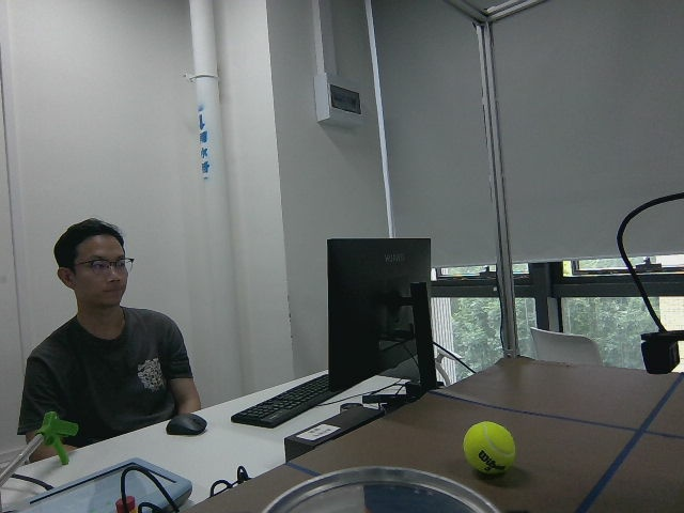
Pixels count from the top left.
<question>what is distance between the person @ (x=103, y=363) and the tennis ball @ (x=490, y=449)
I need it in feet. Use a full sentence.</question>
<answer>From the person @ (x=103, y=363) to the tennis ball @ (x=490, y=449) it is 3.9ft.</answer>
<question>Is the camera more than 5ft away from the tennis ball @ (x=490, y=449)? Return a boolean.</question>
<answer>False</answer>
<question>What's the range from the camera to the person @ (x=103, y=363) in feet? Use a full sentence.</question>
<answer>The person @ (x=103, y=363) sits 4.8ft from the camera.</answer>
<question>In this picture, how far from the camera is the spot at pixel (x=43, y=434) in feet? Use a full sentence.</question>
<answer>The depth at the spot at pixel (x=43, y=434) is 3.4ft.</answer>
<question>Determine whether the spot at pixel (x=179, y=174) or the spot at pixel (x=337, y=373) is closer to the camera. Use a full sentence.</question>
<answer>Between the spot at pixel (x=179, y=174) and the spot at pixel (x=337, y=373), the one that comes first in depth is the spot at pixel (x=337, y=373).</answer>
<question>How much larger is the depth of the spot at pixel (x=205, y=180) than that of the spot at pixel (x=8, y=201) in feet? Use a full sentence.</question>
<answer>The front-to-back separation from the spot at pixel (x=8, y=201) back to the spot at pixel (x=205, y=180) is 1.4ft.</answer>
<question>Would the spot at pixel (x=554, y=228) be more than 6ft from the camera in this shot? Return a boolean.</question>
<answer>True</answer>
